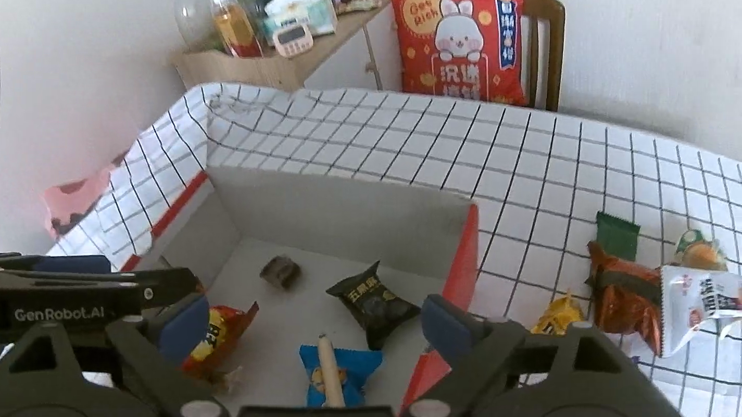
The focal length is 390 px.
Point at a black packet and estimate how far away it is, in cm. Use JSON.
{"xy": [373, 302], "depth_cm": 31.4}
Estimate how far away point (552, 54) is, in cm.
82.7
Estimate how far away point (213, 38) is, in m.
0.765
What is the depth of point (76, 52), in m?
0.621
